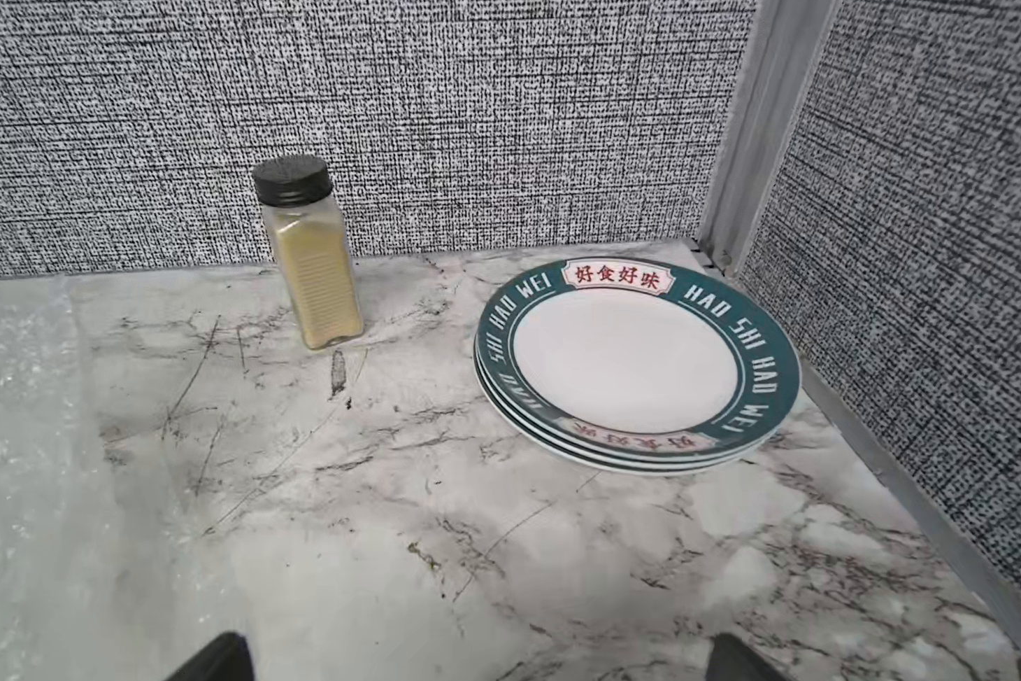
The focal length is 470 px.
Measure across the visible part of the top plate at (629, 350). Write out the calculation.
Physical size ≈ 17.9 cm
Edge pixels: (480, 324), (797, 392)
Size in the image = sqrt((797 - 480)^2 + (392 - 324)^2) = 324 px
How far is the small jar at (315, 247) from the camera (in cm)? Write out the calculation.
Physical size ≈ 4.3 cm
Edge pixels: (275, 260), (345, 238)
Size in the image = sqrt((345 - 275)^2 + (260 - 238)^2) = 73 px
Depth = focal length * physical size / size in the image = 470 * 4.3 / 73 = 27.7 cm
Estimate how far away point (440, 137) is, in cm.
41.3
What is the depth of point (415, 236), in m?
0.46
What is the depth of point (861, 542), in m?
0.22
